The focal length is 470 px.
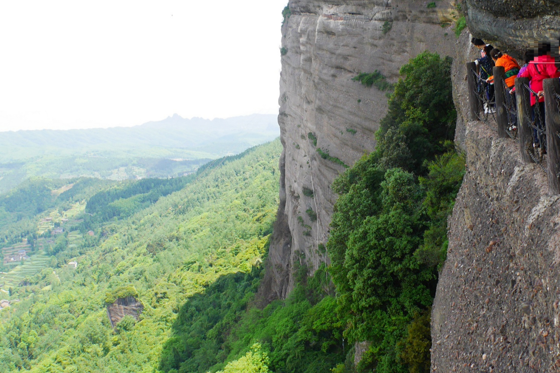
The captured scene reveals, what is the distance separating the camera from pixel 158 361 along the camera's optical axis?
45525mm

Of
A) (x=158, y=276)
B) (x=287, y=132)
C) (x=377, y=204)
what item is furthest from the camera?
(x=158, y=276)

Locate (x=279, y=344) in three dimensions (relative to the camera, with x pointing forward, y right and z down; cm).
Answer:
(2664, -4, 896)

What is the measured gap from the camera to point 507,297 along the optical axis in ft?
19.6

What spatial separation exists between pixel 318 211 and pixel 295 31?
12765 millimetres

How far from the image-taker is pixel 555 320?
4.58 meters

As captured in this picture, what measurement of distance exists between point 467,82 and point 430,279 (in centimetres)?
541

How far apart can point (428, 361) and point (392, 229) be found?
3774 millimetres

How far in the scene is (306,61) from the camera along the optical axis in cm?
3243

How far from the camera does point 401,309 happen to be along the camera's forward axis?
13727mm

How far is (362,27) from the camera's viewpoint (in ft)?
86.3

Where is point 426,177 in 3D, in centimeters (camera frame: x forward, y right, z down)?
(1609, 487, -28)

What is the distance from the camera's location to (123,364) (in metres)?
50.7

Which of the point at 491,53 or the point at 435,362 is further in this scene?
the point at 491,53

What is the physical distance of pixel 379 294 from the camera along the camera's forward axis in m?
14.2

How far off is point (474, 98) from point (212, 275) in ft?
165

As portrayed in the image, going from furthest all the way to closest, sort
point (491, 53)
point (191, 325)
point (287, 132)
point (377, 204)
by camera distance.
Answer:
1. point (191, 325)
2. point (287, 132)
3. point (377, 204)
4. point (491, 53)

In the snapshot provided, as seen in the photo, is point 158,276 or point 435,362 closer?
point 435,362

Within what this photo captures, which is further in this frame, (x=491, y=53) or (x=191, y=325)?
(x=191, y=325)

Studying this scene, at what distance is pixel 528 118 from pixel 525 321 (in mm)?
2877

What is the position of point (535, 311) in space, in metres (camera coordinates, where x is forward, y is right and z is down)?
(5.10, 2.67, 1.32)

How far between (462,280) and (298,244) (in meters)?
28.9

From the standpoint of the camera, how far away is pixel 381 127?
71.4 ft
